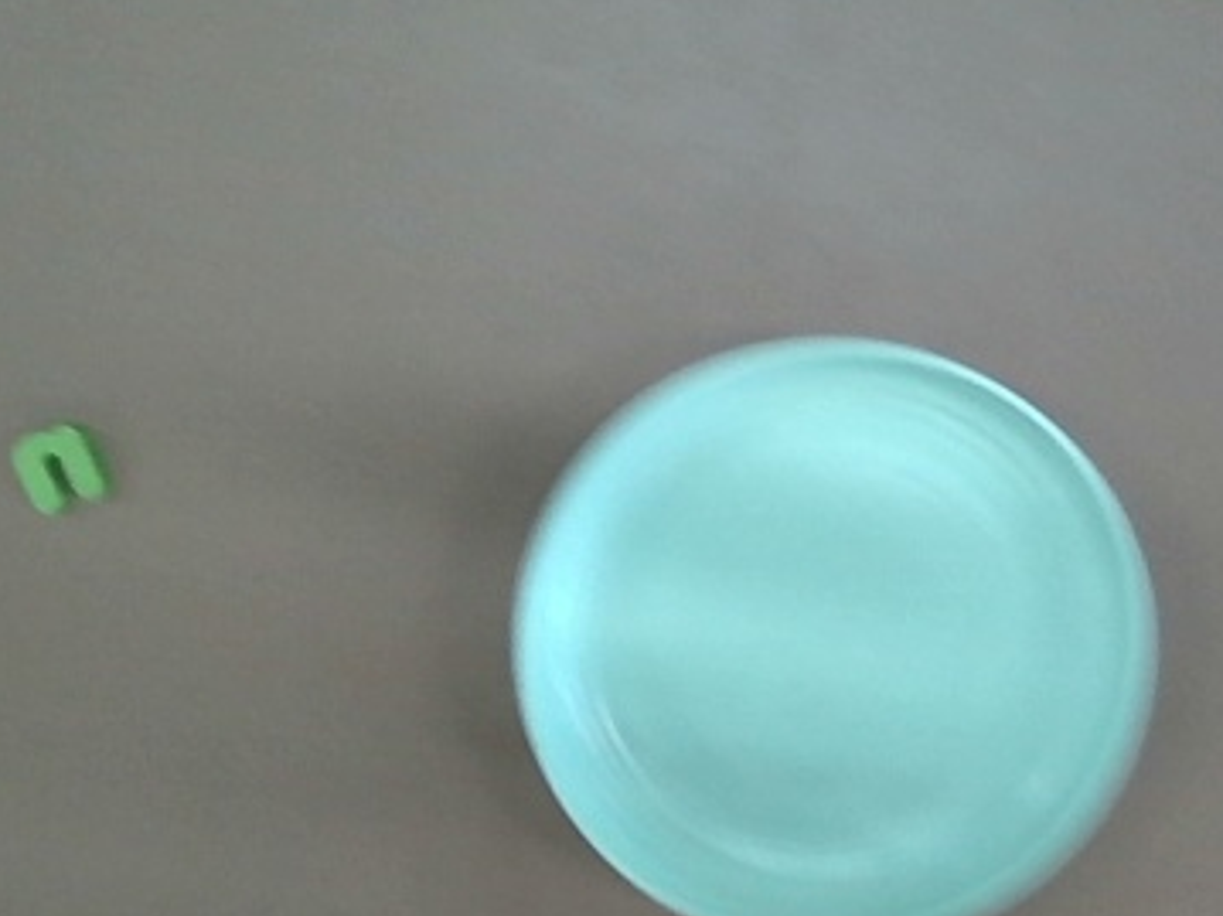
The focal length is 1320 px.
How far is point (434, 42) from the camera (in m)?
0.388
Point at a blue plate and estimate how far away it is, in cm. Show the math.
Location: (839, 635)
Endpoints: (609, 422), (1055, 867)
Span in the image = sqrt((1055 - 609)^2 + (867 - 422)^2) = 630 px
Physical span ≈ 20.3 cm
Distance = focal length * physical span / span in the image = 1320 * 20.3 / 630 = 42.5 cm
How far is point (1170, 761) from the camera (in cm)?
45.4
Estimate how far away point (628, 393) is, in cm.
41.6
